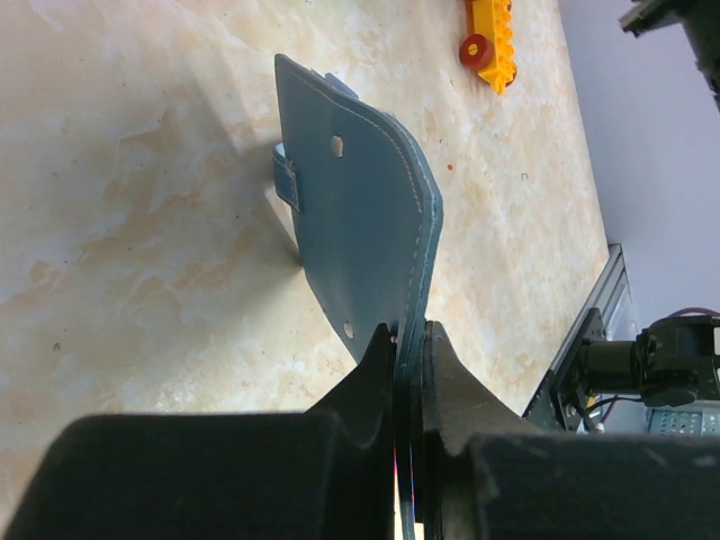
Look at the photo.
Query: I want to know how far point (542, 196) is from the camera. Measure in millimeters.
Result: 534 millimetres.
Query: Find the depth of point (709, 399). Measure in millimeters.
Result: 454 millimetres.
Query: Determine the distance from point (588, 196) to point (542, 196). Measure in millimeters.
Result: 189 millimetres.
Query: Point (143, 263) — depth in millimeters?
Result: 198 millimetres.
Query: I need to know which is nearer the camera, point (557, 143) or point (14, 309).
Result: Point (14, 309).
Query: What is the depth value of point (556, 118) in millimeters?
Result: 596 millimetres.
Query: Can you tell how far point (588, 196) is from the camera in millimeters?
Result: 675 millimetres.
